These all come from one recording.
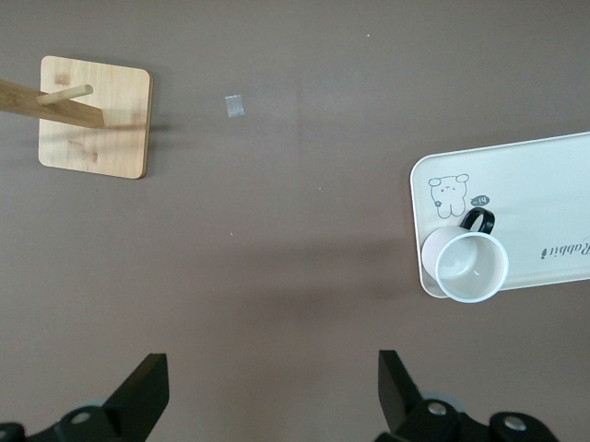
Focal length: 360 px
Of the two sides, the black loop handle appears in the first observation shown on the right.
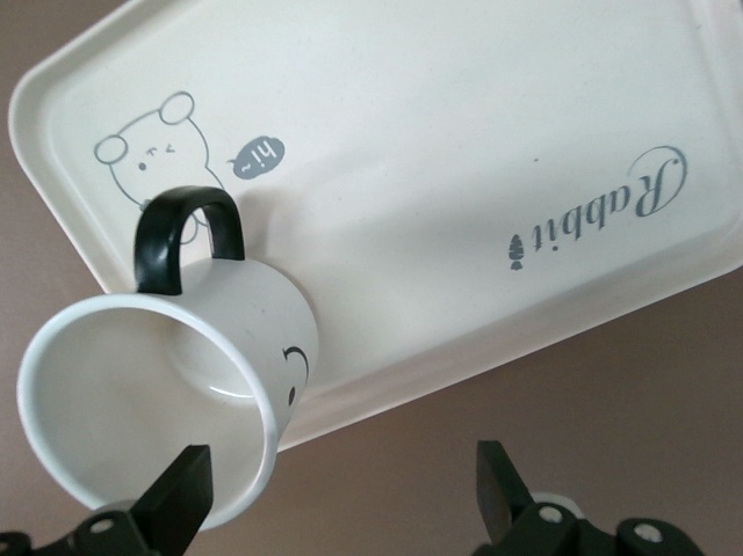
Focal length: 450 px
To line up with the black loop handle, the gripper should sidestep left.
